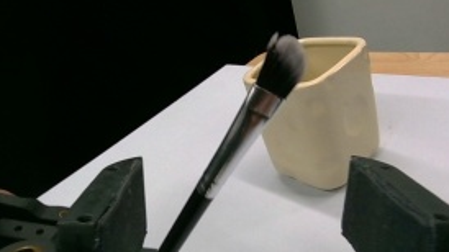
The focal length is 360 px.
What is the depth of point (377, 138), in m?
0.31
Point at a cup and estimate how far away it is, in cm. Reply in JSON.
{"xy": [322, 130], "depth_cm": 26.5}
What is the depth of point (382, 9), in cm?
136.2
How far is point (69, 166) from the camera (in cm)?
108.9
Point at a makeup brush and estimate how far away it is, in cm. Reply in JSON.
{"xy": [281, 74], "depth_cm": 9.1}
